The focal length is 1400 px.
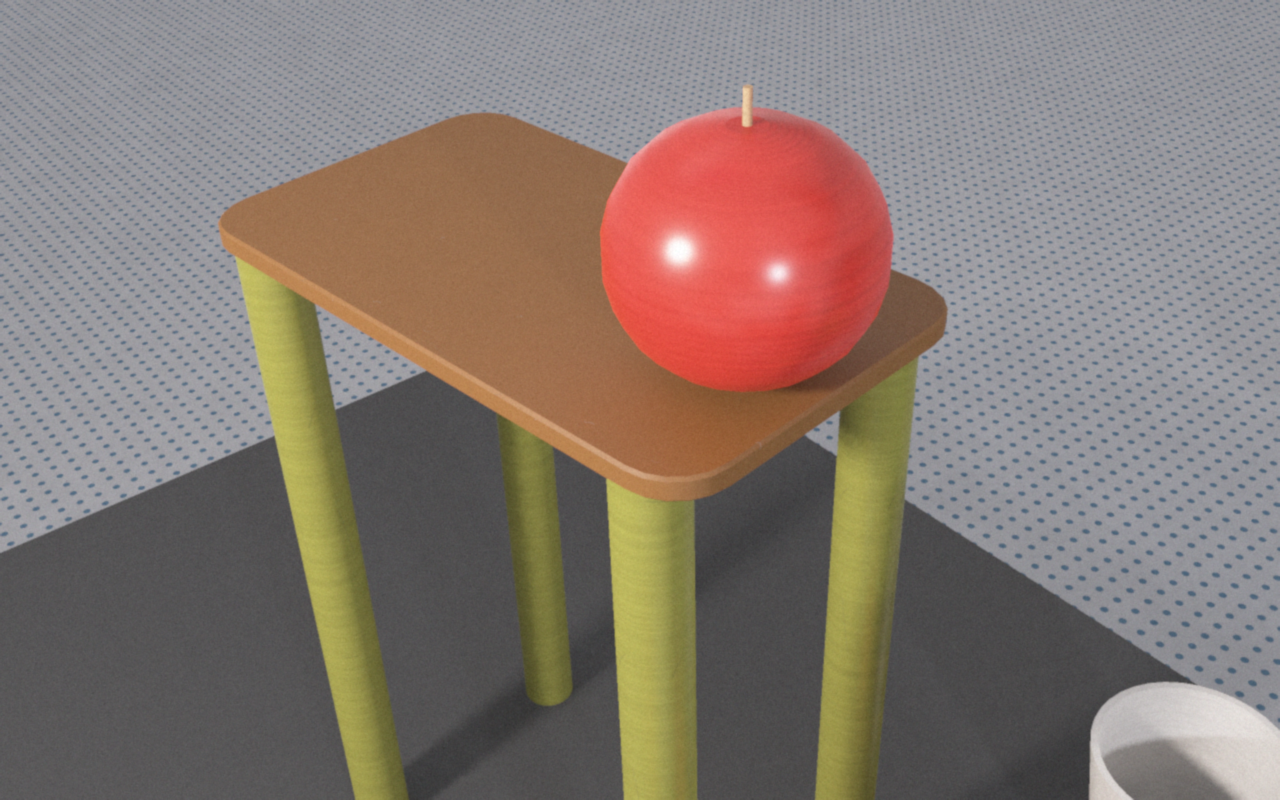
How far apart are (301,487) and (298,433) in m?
0.025

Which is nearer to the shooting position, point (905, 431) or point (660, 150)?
point (660, 150)

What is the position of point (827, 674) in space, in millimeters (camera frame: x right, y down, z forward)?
(69, 101, 514)

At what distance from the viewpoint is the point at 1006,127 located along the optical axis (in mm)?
2885

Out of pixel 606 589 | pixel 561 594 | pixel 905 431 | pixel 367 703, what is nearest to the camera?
pixel 905 431

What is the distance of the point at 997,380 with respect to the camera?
6.989 feet

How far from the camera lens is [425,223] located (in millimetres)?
472

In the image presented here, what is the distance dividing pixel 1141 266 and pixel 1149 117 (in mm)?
648

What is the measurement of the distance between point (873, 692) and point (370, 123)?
2.669m

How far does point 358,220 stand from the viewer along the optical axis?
1.558 ft

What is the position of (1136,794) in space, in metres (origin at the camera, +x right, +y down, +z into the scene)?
(0.214, 0.170, 0.602)

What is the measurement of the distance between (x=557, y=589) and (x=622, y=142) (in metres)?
2.307

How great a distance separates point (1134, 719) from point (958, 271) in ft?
6.198

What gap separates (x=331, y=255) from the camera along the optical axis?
0.455 metres

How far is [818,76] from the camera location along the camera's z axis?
314.0 cm

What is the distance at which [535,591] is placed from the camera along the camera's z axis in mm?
654

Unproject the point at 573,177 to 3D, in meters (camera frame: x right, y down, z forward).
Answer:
(-0.024, -0.079, 0.497)

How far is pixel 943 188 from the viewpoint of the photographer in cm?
266.6

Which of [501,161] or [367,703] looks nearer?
[501,161]

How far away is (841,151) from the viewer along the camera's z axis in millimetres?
355

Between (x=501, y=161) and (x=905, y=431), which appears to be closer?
(x=905, y=431)

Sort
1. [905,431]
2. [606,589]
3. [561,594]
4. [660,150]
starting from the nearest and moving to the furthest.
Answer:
[660,150], [905,431], [561,594], [606,589]

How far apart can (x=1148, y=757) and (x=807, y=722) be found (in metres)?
0.161
